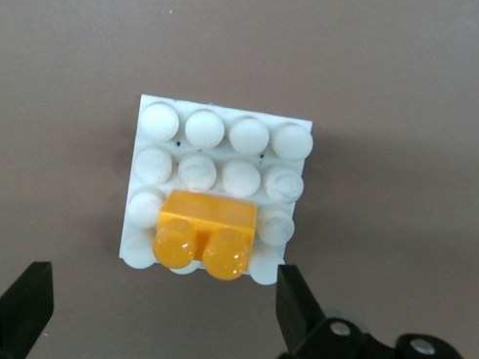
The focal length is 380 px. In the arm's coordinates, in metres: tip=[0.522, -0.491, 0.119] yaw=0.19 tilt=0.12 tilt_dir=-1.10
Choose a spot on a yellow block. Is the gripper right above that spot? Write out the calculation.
Yellow block: pixel (201, 227)
Where the gripper would land: (170, 178)
Error right in the image ≈ 0.019 m
Error up in the image ≈ -0.018 m
Image right, in the arm's axes = (cos(yaw), sin(yaw)) = (cos(0.19), sin(0.19)) = (0.982, 0.189)
Image up, in the arm's axes = (-sin(yaw), cos(yaw)) = (-0.189, 0.982)
Move = error right × image right + error up × image up = 0.019 × (0.982, 0.189) + (-0.018) × (-0.189, 0.982) = (0.022, -0.014) m
Goal = tip + move = (0.522, -0.491) + (0.022, -0.014) = (0.544, -0.505) m
Distance to move = √(0.022² + (-0.014)²) = 0.026 m
Lined up (within 0.02 m)? 0.026 ≥ 0.02, so no
